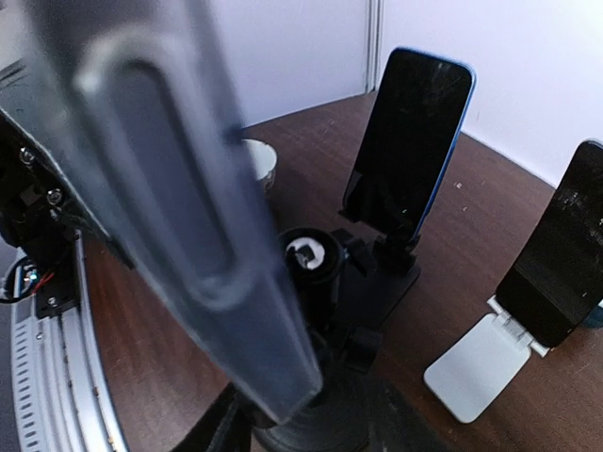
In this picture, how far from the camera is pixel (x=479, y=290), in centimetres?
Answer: 31.6 cm
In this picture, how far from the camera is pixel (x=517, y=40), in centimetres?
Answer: 42.2 cm
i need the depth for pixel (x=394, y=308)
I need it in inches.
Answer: 12.0 in
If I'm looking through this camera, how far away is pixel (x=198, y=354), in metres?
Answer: 0.276 m
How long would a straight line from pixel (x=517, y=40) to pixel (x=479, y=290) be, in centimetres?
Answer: 46.1 cm
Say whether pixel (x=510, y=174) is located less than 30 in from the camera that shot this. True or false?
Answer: true
